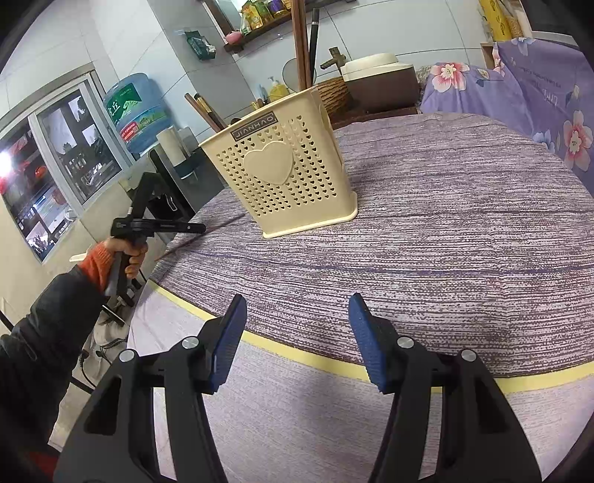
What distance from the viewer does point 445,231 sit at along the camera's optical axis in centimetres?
18.6

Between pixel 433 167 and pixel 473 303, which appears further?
pixel 433 167

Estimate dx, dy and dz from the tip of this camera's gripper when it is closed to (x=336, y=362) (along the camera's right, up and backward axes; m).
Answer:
(0.027, -0.052, -0.018)

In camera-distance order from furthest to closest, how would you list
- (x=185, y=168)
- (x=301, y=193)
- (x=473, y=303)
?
(x=185, y=168)
(x=301, y=193)
(x=473, y=303)

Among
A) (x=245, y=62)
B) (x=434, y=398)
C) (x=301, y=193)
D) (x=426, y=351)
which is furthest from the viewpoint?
(x=245, y=62)

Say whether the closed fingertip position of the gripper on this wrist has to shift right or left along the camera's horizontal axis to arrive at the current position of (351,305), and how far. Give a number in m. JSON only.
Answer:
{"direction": "right", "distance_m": 0.028}

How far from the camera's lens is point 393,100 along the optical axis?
54.7 centimetres

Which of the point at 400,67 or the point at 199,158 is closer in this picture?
the point at 400,67

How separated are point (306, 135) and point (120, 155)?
1.257 m

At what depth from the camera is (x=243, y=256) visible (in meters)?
0.301

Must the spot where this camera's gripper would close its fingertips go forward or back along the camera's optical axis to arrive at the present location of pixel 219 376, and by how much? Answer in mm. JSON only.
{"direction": "back", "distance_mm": 58}

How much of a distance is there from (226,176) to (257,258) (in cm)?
10.9

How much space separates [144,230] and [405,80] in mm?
740

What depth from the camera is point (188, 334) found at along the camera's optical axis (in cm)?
23.2

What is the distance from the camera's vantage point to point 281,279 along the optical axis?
0.239 metres

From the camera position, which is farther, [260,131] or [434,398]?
[260,131]

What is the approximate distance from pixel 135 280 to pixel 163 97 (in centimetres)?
87.9

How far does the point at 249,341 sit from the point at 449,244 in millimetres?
204

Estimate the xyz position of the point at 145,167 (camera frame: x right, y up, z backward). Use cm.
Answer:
(-66.3, 31.4, -79.9)

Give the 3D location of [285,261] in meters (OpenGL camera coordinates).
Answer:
(-0.014, -0.024, -0.258)

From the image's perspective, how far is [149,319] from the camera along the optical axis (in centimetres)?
29.1

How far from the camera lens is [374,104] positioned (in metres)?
0.584

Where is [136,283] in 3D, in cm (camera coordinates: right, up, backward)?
(-55.5, -15.1, -63.0)

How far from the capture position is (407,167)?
29.2 centimetres

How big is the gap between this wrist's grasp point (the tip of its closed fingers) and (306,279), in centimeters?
9.7

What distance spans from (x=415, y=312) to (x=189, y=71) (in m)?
1.149

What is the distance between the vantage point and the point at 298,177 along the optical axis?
24.0 centimetres
